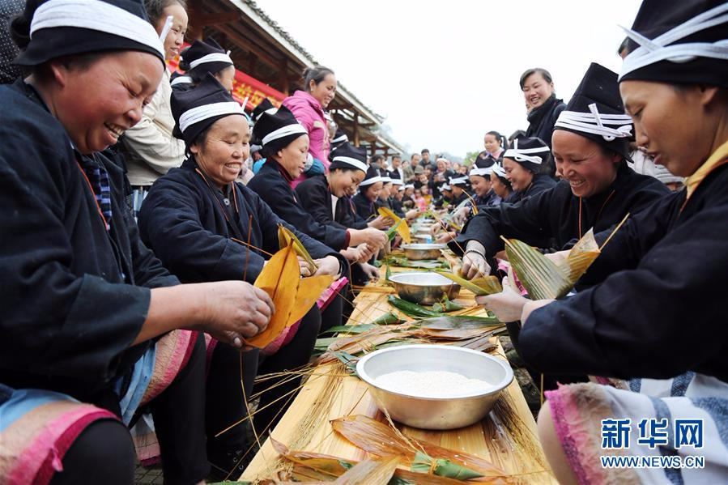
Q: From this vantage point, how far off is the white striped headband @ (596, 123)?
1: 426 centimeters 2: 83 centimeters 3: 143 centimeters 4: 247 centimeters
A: 3
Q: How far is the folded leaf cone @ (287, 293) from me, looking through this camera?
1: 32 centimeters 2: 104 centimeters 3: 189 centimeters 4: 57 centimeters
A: 2
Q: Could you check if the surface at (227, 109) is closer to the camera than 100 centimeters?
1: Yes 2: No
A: 2
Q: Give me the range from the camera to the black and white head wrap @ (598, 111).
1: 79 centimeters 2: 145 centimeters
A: 2
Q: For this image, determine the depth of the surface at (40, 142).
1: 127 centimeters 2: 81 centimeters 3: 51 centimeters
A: 2
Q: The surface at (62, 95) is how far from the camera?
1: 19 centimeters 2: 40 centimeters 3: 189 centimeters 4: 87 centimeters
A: 4
